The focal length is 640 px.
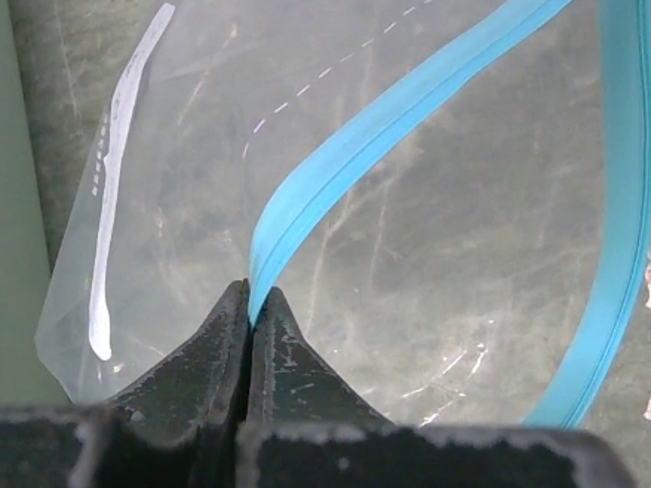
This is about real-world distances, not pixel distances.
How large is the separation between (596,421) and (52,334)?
0.316 metres

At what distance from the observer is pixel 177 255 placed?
0.382 m

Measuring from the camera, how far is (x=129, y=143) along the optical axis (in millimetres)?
377

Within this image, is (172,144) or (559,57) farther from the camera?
(172,144)

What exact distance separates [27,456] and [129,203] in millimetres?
367

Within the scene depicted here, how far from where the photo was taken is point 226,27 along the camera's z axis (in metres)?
0.354

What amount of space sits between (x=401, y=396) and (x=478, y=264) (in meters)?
0.086

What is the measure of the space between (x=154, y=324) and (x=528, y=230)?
8.80 inches

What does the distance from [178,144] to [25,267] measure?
117 millimetres

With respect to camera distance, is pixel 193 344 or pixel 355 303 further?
pixel 355 303

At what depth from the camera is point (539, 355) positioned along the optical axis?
1.134 feet

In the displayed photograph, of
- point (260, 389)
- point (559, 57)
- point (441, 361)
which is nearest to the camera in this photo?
point (260, 389)

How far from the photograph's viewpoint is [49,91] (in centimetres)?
38.7

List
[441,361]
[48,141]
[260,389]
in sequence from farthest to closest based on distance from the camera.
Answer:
[48,141] → [441,361] → [260,389]

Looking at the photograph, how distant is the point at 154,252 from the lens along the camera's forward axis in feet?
1.261

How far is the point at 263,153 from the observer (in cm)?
36.0

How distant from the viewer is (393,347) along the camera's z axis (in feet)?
1.188

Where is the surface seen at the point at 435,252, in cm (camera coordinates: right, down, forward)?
(5.8, 0.5, 34.9)

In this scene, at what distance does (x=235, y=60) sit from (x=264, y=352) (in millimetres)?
285

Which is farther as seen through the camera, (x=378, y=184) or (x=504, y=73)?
(x=378, y=184)

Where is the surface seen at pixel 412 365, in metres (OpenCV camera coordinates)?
(0.048, 0.067, 0.361)

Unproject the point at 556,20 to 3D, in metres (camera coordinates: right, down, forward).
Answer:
(0.114, -0.111, 0.319)

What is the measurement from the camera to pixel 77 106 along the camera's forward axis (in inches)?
15.11
